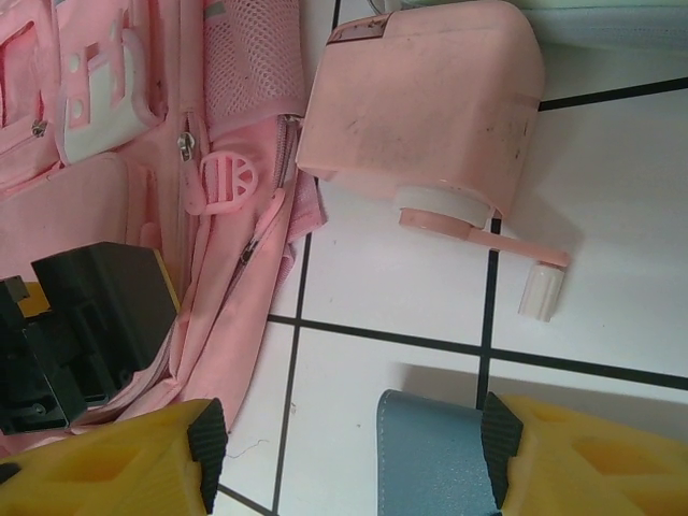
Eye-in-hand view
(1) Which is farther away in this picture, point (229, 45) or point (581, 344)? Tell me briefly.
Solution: That's point (229, 45).
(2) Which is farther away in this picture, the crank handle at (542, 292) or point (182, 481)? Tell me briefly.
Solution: That's the crank handle at (542, 292).
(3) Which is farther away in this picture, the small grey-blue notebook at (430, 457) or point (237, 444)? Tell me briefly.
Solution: That's point (237, 444).
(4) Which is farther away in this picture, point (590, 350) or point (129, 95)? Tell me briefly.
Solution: That's point (129, 95).
